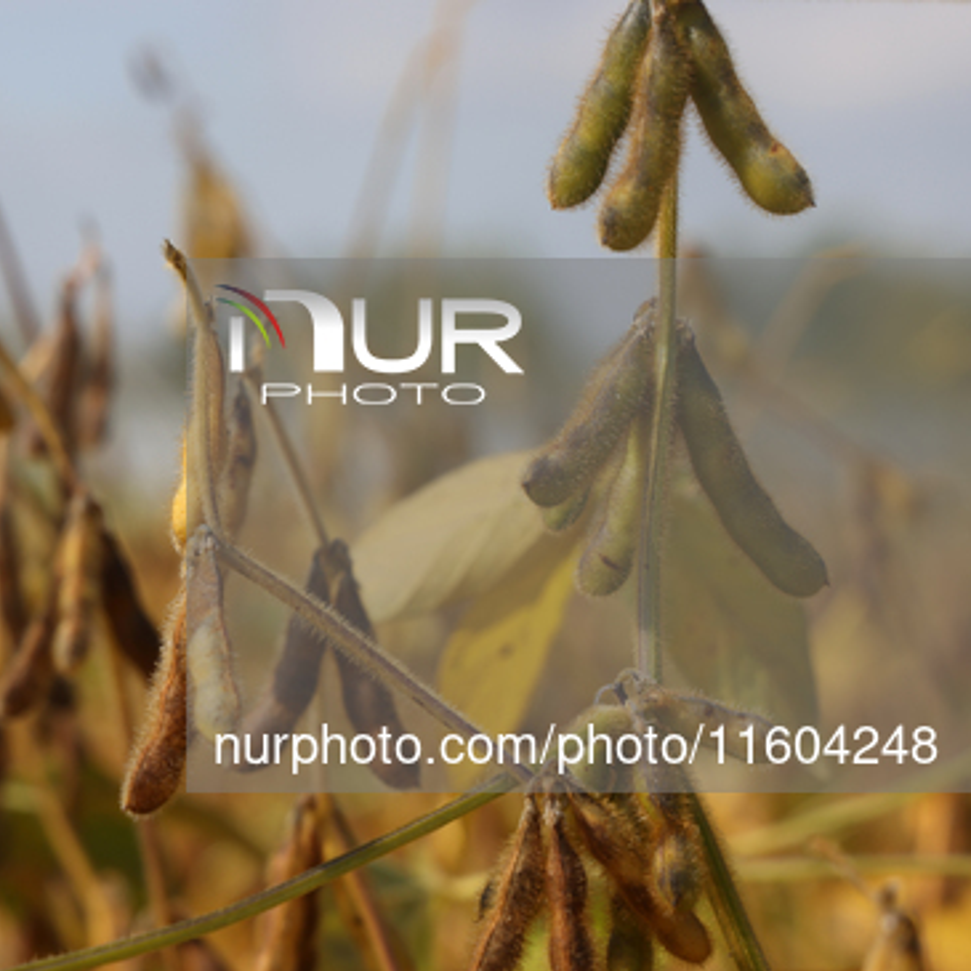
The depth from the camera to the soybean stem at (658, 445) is 11.7 inches.
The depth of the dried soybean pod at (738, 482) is 12.0 inches.
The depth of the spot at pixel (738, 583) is 13.9 inches.
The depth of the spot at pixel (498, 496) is 13.9 inches.
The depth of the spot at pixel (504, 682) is 14.3 inches.
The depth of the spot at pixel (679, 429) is 12.2 inches.
